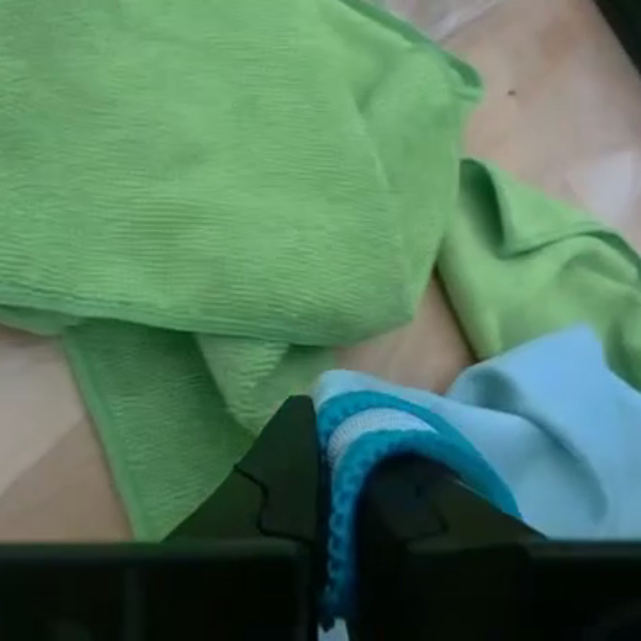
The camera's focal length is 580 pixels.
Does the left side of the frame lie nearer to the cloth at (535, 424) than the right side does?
no
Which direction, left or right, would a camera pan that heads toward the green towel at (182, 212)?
left
